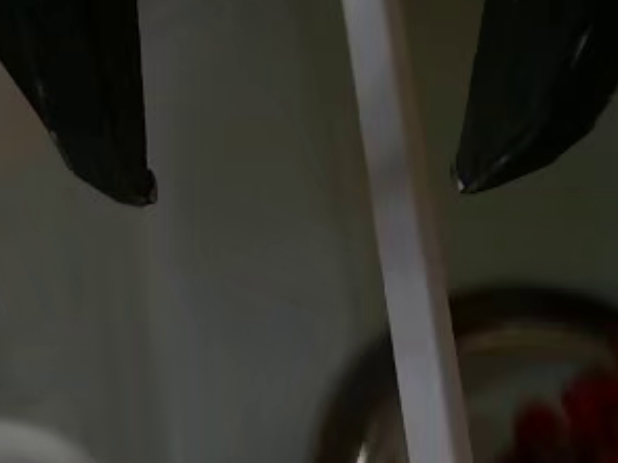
[request] Tell me: pixel (532, 447) or pixel (78, 68), which is nearer the camera?
[reply] pixel (78, 68)
[request] I'm wondering how far pixel (259, 398) is from pixel (497, 32). [millimetres]
[reply] 399
[request] How long would a straight line from pixel (425, 278) to pixel (78, 68) be (millimetres)?
[reply] 84
[request] Depth of pixel (595, 358) from the viewer (millimetres)?
[reply] 328
